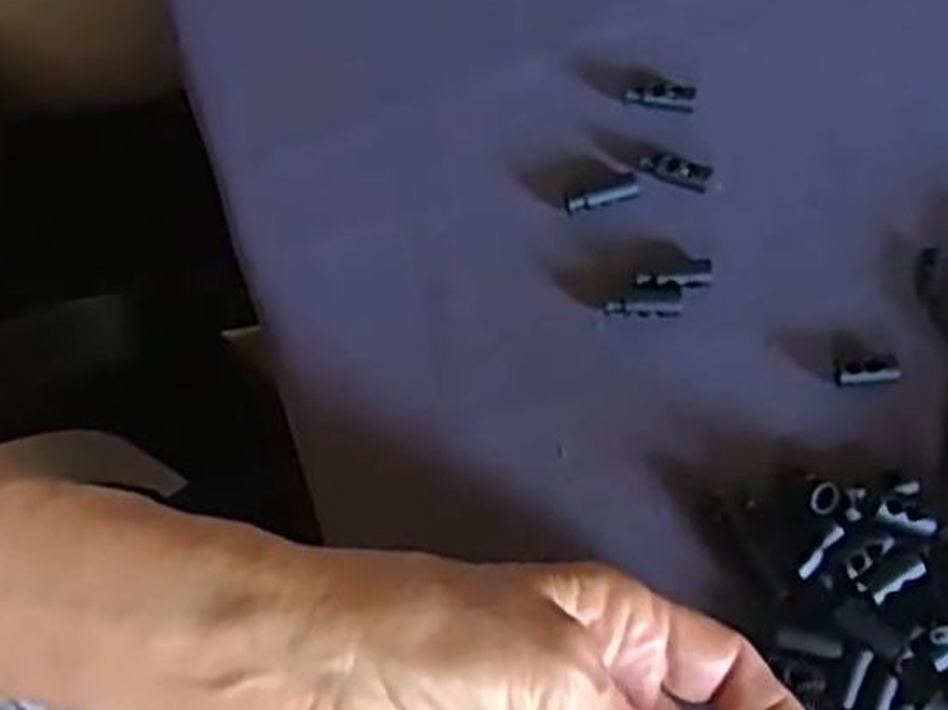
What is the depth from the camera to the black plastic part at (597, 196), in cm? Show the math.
Edge pixels: (563, 206), (640, 181)
Real span across the view ≈ 2.7 cm
Apparent span = √((640 - 563)² + (206 - 181)²) = 81 px
Focal length ≈ 1120 px
Distance = focal length × real span / apparent span = 1120 × 2.7 / 81 = 37.3 cm
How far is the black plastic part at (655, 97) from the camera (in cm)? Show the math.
Edge pixels: (624, 91), (696, 100)
Real span across the view ≈ 2.5 cm
Apparent span = √((696 - 624)² + (100 - 91)²) = 73 px
Distance = focal length × real span / apparent span = 1120 × 2.5 / 73 = 38.4 cm
